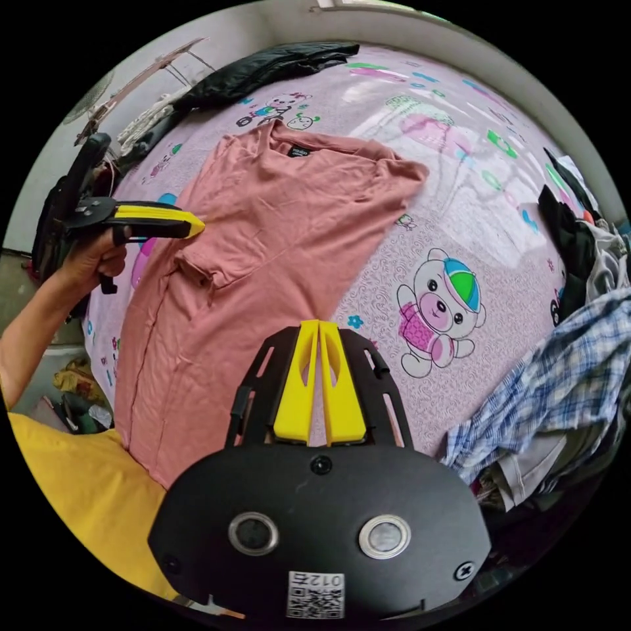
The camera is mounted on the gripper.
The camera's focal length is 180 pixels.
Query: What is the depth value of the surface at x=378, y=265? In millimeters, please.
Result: 156
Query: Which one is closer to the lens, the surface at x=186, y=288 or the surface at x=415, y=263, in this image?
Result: surface at x=415, y=263
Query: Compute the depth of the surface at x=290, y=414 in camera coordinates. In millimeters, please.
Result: 64
